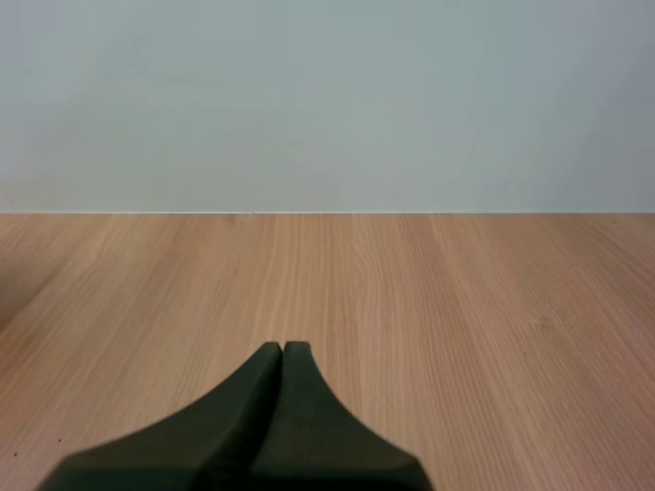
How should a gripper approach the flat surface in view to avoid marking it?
Lower the gripper slowly and stop before its tips press or scrape against the surface.
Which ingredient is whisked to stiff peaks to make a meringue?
Egg whites
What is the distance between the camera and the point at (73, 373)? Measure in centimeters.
about 26.4 cm
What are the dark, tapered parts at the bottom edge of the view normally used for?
Gripping and holding objects
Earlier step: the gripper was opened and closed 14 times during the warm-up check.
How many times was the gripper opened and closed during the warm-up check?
The gripper was opened and closed 14 times.
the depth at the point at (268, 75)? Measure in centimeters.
about 35.2 cm
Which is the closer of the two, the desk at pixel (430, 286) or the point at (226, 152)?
the desk at pixel (430, 286)
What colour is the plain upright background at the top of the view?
Pale bluish grey
